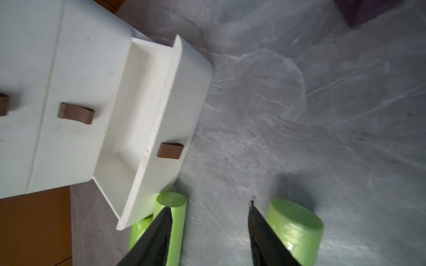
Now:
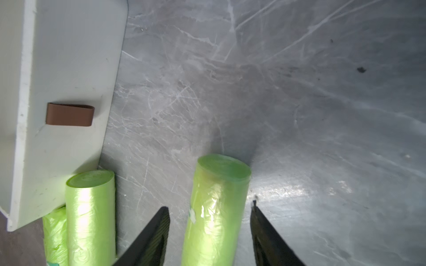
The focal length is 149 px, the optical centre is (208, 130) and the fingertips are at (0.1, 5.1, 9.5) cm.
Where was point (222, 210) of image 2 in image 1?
[297, 255]
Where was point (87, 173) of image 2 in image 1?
[167, 194]
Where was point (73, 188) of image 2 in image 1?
[161, 205]
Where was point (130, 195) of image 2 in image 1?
[197, 219]
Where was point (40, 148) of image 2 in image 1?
[150, 173]
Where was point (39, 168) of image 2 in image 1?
[145, 187]
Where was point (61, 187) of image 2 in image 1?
[151, 202]
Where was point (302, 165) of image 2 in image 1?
[379, 227]
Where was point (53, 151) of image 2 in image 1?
[154, 176]
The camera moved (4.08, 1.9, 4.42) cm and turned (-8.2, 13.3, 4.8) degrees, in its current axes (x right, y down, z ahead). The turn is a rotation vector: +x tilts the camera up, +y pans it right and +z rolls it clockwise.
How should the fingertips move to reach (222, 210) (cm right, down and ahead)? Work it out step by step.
In image 1: (297, 255)
Lens distortion: small
Corrected for the turn = (297, 255) rotated by (8.2, -13.3, -4.8) degrees = (257, 208)
Shift in x = 257 - 222 = 35 px
Pixels from centre = 257 - 208 = 49 px
Depth = (focal length * move right - pixels from centre * move ahead) / shift = (149 * 4.08 - 49 * 4.42) / 35 = (607.92 - 216.58) / 35 = 391.34 / 35 = 11.2 cm
Right of the camera: about 1.0 cm
Down from the camera: about 5.6 cm
From the fingertips = (right, down, depth) - fingertips = (1.0, 5.6, 11.2) - (0.1, 5.1, 9.5) = (0.9, 0.5, 1.7) cm
Between the fingers? maybe
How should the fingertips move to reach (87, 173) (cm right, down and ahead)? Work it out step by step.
In image 1: (167, 194)
Lens distortion: small
Corrected for the turn = (167, 194) rotated by (8.2, -13.3, -4.8) degrees = (135, 179)
Shift in x = 135 - 87 = 48 px
Pixels from centre = 135 - 208 = -73 px
Depth = (focal length * move right - pixels from centre * move ahead) / shift = (149 * 4.08 - (-73) * 4.42) / 48 = (607.92 - (-322.66)) / 48 = 930.58 / 48 = 19.4 cm
Right of the camera: about -15.9 cm
Down from the camera: about 5.2 cm
From the fingertips = (right, down, depth) - fingertips = (-15.9, 5.2, 19.4) - (0.1, 5.1, 9.5) = (-16.0, 0.1, 9.9) cm
Between the fingers? no
